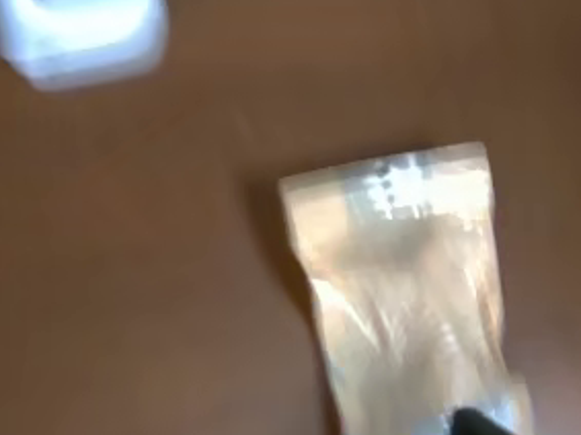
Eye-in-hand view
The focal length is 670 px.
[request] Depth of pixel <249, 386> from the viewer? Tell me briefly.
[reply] Roughly 403 millimeters.
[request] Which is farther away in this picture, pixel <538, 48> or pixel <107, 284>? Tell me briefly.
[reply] Pixel <538, 48>.
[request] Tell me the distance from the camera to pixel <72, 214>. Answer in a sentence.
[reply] It's 375 millimeters away.
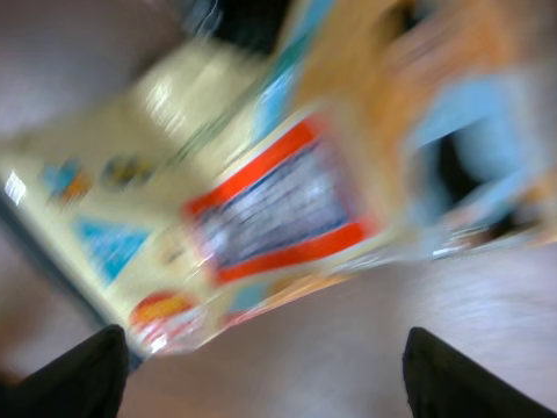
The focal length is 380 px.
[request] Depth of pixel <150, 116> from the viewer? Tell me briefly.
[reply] Roughly 142 millimeters.
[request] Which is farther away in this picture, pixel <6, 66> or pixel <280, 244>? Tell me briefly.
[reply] Pixel <6, 66>.
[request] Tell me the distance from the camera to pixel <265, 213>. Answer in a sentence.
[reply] It's 140 millimeters away.
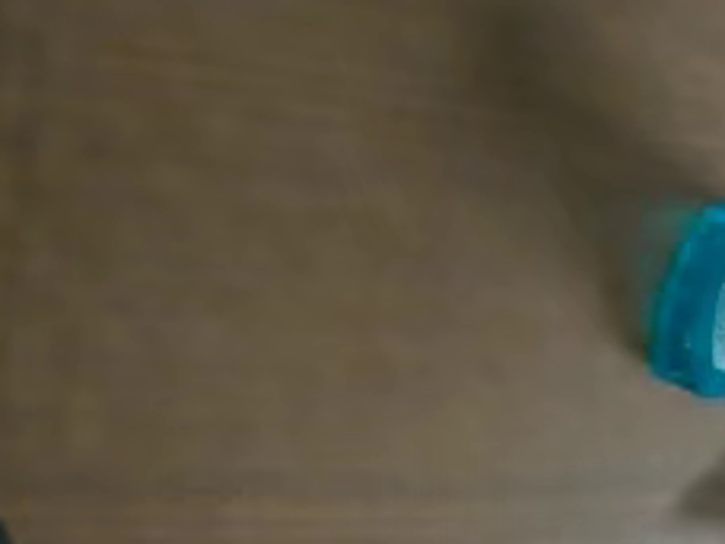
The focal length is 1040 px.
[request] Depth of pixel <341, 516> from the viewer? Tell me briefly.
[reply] Roughly 414 millimeters.
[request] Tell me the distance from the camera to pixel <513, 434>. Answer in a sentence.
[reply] It's 416 millimeters away.
